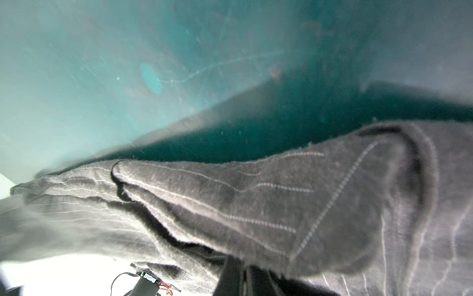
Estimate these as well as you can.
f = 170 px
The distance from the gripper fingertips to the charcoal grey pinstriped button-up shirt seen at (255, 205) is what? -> Approx. 31 mm.
